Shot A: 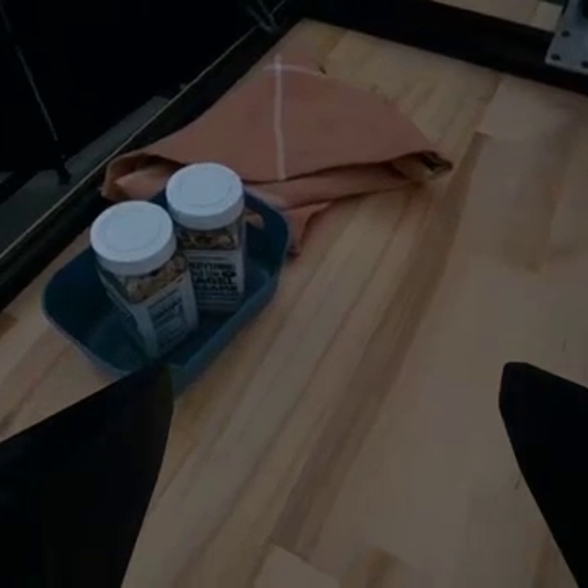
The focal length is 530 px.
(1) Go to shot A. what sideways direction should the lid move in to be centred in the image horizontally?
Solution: Right
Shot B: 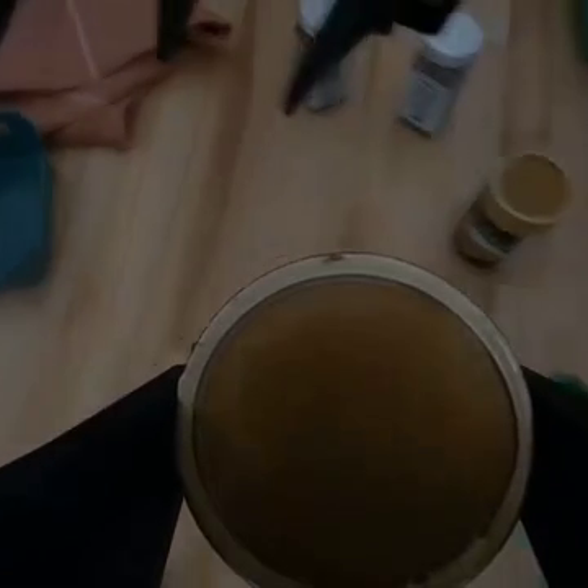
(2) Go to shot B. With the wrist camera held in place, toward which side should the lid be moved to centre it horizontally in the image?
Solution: Left
